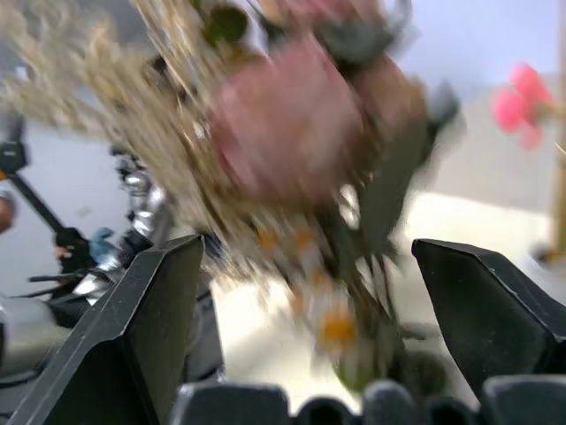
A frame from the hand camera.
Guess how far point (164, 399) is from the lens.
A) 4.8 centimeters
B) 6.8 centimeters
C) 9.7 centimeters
B
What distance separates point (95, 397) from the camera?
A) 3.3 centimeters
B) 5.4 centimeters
B
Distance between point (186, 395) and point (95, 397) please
1.6 centimeters
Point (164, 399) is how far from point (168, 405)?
0.2 centimeters
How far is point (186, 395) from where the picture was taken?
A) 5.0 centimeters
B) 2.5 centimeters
A
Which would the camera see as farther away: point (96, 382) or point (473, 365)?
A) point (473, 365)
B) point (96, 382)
A
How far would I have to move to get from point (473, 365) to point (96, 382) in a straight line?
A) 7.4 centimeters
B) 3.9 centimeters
A
